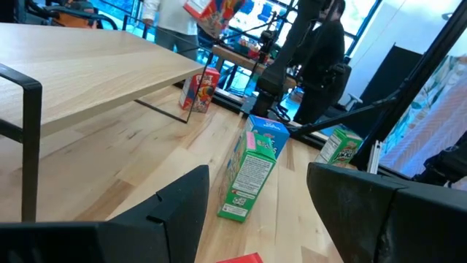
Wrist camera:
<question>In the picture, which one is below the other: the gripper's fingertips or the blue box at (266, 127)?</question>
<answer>the gripper's fingertips</answer>
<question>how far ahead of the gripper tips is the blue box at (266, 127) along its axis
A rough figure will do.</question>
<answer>30 cm</answer>
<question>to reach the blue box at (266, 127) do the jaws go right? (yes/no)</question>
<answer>yes</answer>
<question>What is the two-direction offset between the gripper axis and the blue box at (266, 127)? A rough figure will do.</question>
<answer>right by 4 cm, down by 8 cm</answer>
